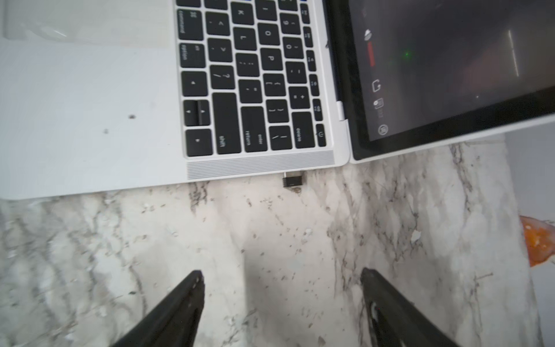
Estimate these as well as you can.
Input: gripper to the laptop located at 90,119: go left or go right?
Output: left
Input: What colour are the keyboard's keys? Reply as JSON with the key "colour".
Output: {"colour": "black"}
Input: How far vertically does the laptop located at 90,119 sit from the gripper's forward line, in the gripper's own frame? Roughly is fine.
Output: up by 6 centimetres
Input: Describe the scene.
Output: An open silver laptop with black keys lies on a white and grey marbled surface, with a small dark plug in its side. Two dark gripper fingers reach in from the bottom of the view. Part of something orange shows at the right edge.
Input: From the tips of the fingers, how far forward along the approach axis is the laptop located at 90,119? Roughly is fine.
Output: 5 centimetres
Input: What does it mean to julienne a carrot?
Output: Cut it into thin strips
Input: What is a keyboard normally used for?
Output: It is used for typing text and commands into a computer.
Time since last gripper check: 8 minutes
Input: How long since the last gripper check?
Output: 8 minutes
